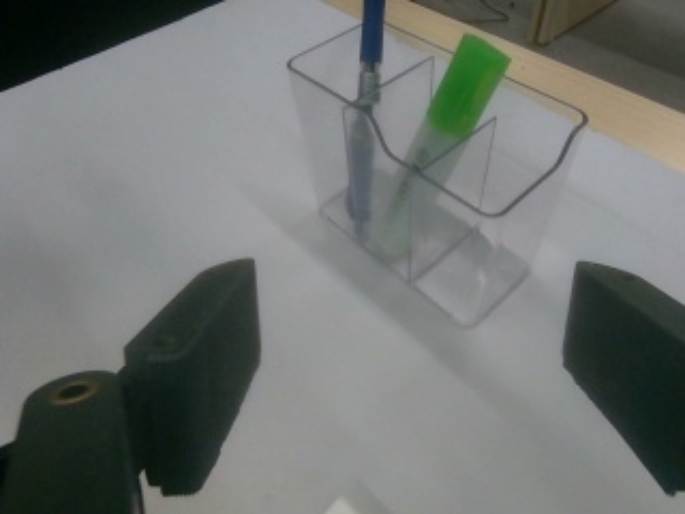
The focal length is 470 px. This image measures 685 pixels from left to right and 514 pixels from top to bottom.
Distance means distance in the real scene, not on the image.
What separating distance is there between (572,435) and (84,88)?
0.452 m

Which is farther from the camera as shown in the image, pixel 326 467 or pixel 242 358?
pixel 326 467

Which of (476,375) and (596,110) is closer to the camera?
(476,375)

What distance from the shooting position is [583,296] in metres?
0.090

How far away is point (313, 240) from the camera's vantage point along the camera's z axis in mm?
287

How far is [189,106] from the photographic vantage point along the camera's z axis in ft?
1.273

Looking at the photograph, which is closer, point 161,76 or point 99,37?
point 161,76

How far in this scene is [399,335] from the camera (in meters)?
0.242

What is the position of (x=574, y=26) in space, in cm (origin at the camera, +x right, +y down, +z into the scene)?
(87.6, -86.8, 169.5)

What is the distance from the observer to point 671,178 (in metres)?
0.291

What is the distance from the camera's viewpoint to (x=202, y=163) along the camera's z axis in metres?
0.341

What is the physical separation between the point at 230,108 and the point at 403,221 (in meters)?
0.223

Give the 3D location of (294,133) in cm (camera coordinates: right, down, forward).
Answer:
(-3.6, -9.3, 35.4)

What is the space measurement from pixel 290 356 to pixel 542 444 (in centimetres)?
12.6

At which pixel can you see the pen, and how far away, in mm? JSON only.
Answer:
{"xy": [367, 106], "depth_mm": 198}

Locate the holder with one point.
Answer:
(531, 183)

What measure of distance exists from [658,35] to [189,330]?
2.122 m

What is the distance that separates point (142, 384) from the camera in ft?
0.213

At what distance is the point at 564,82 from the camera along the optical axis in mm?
403

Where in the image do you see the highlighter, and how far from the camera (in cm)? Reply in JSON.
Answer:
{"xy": [452, 97], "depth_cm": 20.6}
